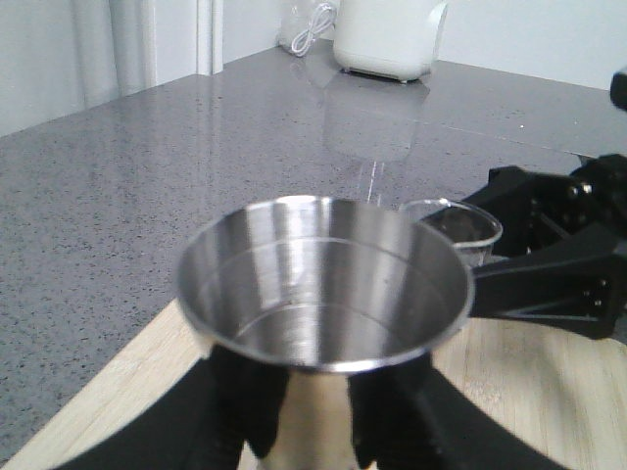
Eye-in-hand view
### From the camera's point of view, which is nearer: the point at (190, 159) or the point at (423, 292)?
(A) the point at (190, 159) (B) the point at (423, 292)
(B)

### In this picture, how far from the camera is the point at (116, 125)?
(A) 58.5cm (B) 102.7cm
(A)

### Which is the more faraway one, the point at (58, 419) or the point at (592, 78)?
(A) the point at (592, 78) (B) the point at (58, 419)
(A)

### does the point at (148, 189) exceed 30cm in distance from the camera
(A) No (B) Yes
(B)

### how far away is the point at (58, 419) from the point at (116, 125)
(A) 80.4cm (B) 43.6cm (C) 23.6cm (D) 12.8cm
(B)

